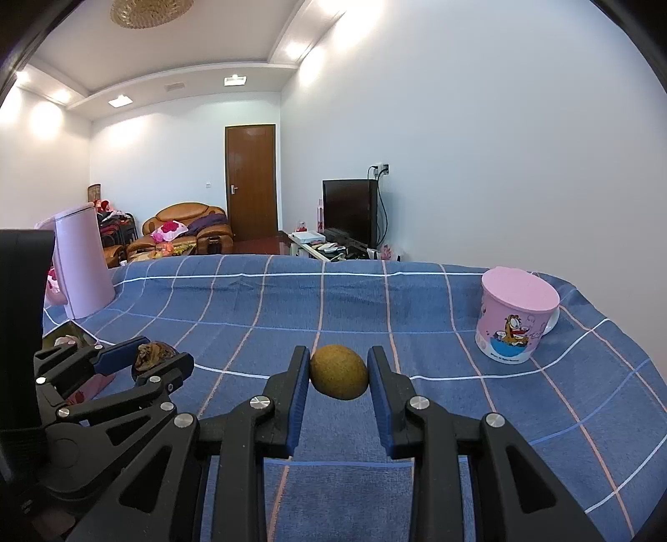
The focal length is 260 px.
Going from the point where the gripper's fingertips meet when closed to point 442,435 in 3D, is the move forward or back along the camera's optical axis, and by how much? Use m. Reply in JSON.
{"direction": "back", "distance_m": 0.070}

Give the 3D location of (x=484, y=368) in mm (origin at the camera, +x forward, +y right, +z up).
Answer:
(235, 161, -88)

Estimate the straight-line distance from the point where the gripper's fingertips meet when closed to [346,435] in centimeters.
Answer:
8.9

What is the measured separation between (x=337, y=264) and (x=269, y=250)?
11.232 ft

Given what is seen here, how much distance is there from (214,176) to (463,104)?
3.85 meters

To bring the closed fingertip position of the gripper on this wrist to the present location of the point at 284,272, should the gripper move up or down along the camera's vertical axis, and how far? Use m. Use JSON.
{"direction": "up", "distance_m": 0.059}

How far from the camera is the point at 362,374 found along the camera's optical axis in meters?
0.11

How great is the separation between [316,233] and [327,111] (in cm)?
126.2

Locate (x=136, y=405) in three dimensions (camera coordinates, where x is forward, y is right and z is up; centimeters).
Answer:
(8.7, -9.9, -5.8)

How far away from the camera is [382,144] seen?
1494mm

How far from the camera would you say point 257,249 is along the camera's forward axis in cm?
364.7

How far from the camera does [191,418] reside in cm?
6.4

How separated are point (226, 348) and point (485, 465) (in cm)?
28.5

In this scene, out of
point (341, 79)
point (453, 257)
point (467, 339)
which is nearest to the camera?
point (467, 339)

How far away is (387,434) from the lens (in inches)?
2.68

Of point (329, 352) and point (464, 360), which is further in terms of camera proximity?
point (464, 360)

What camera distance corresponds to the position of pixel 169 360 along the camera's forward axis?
0.14 m

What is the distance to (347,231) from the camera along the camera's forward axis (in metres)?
1.85

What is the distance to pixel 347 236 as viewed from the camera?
1866mm

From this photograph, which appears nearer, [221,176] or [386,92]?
[386,92]

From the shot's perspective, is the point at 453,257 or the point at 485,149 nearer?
the point at 485,149

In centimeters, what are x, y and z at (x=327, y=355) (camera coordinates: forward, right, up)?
(11.2, -0.4, -3.1)

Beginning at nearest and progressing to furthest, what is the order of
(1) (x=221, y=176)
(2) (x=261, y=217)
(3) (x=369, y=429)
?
(3) (x=369, y=429)
(1) (x=221, y=176)
(2) (x=261, y=217)

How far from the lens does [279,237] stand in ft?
14.29

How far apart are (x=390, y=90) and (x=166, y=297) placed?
5.528 feet

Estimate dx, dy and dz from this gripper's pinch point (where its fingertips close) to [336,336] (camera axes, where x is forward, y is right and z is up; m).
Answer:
(0.176, -0.001, -0.023)

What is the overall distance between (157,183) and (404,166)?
12.663 ft
